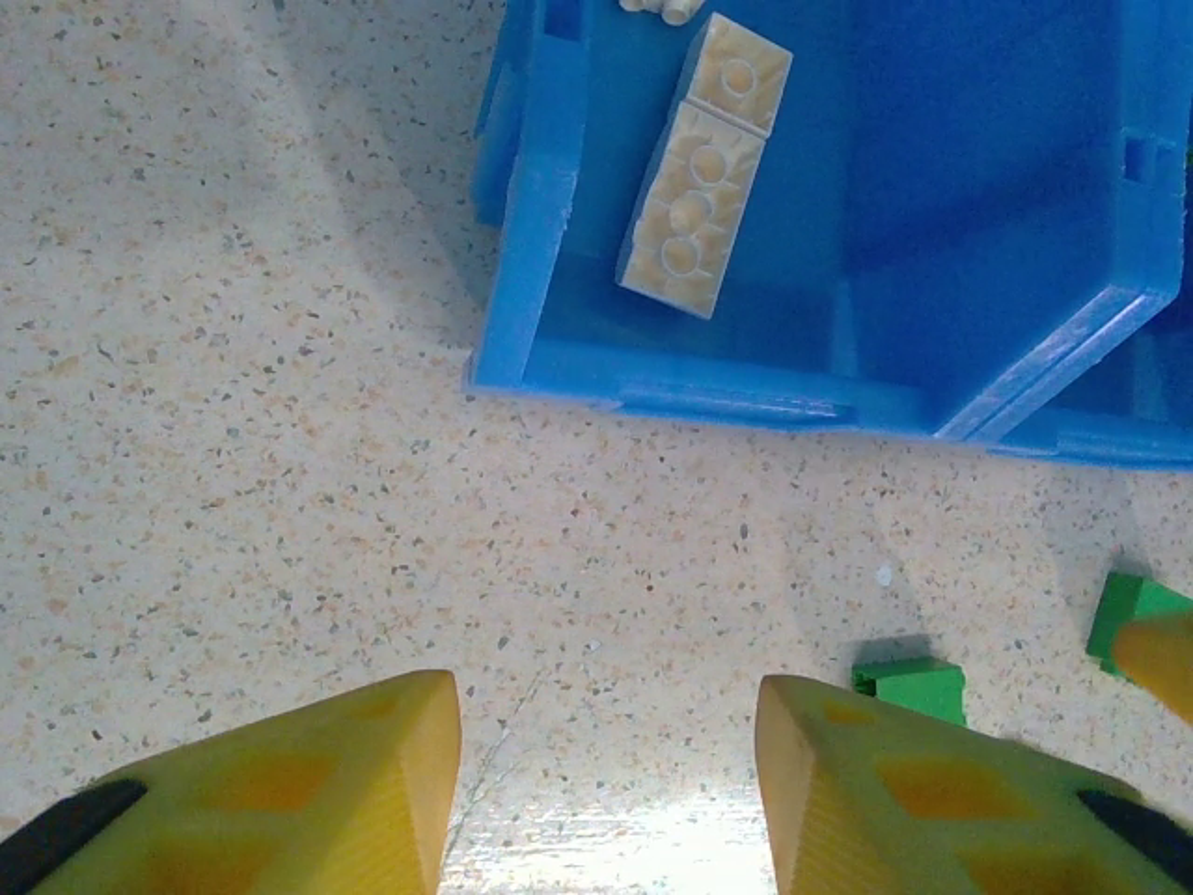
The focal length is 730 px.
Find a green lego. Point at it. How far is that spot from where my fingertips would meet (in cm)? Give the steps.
Where the fingertips would meet: at (606, 713), depth: about 9.3 cm
Green lego: at (925, 685), depth: about 27.0 cm
Ahead = object depth - fingertip depth = 27.0 - 9.3 = 17.7 cm
Right of the fingertips: about 12.2 cm
Down from the fingertips: about 5.5 cm
Straight-line distance = sqrt(ahead^2 + right^2 + down^2) = sqrt(17.7^2 + 12.2^2 + 5.5^2) = 22.2 cm
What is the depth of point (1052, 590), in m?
0.31
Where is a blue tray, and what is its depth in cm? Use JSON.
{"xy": [962, 228], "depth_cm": 21.1}
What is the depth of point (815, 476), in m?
0.28
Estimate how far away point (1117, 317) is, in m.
0.18
